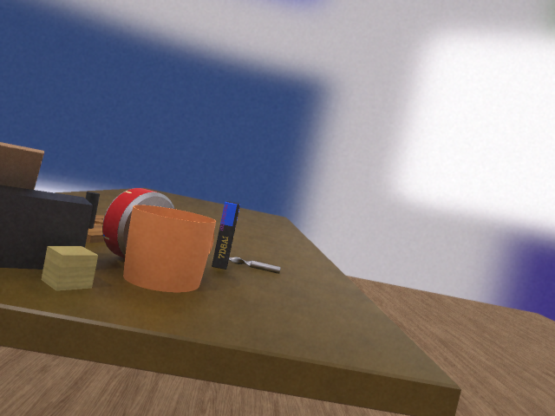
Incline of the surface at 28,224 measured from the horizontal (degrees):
90
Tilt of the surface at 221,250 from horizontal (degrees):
90
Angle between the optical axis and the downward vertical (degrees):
87
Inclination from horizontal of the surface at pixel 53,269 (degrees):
90
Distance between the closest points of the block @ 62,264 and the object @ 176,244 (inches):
1.5
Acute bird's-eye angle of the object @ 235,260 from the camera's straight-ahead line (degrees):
85
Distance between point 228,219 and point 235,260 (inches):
3.1
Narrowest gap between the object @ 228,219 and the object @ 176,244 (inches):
1.5
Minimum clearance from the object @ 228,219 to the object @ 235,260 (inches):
0.7
